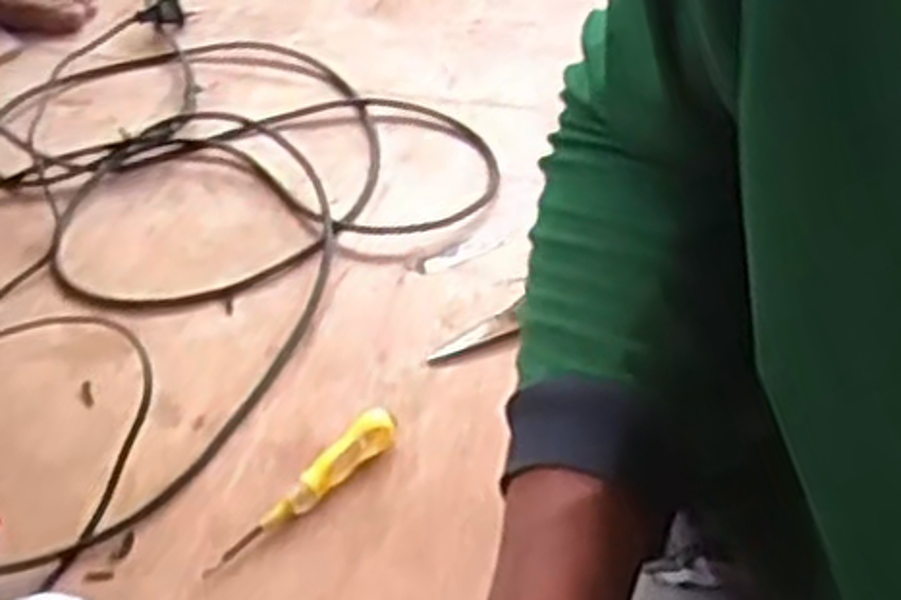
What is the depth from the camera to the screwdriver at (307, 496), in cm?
69.2
